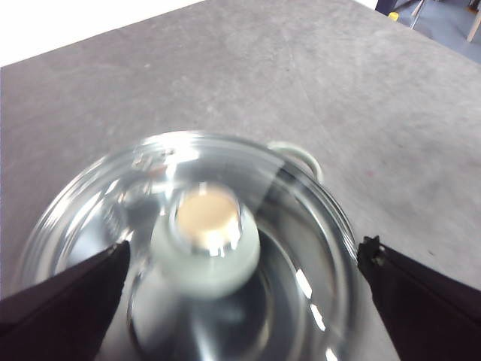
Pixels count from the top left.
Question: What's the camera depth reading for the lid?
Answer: 216 millimetres

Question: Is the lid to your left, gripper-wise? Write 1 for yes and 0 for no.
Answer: 1

